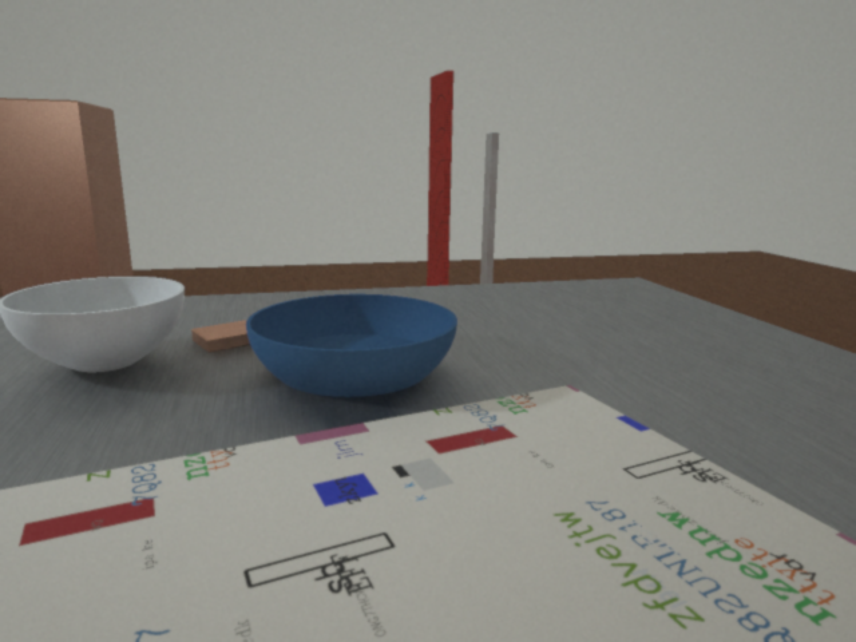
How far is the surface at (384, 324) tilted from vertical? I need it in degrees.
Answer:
31°
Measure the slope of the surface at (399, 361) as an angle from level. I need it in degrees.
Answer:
75°
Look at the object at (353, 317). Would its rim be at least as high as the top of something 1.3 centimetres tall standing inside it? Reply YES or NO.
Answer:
YES
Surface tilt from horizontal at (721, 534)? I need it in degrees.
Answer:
0°
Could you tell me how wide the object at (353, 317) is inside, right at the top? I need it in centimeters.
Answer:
11.1 centimetres
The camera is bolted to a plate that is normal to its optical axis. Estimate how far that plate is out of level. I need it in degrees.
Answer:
74°
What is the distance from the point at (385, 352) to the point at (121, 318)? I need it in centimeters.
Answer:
13.7 centimetres
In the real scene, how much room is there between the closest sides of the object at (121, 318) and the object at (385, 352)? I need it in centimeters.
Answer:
4.1 centimetres
